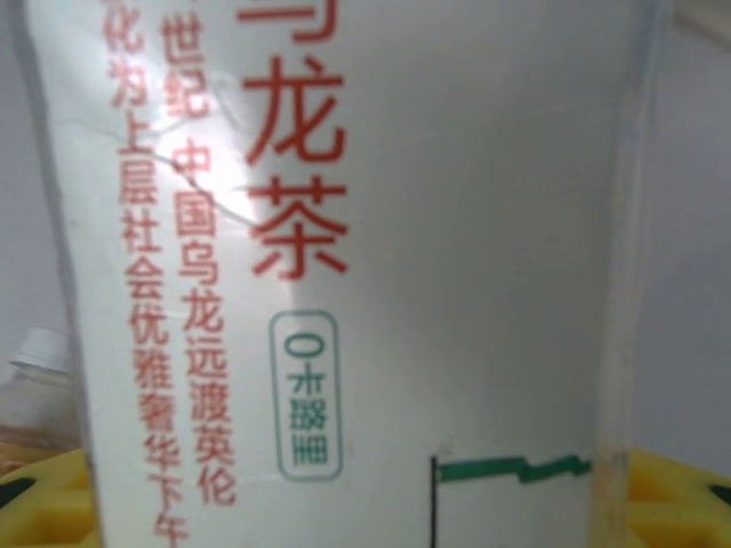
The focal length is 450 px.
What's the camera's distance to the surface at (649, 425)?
The surface at (649, 425) has a depth from the camera of 22.1 cm.
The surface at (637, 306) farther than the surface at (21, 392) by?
The extra depth of the surface at (637, 306) over the surface at (21, 392) is 5.3 cm.
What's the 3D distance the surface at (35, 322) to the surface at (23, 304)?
The Euclidean distance from the surface at (35, 322) to the surface at (23, 304) measures 1.4 cm.
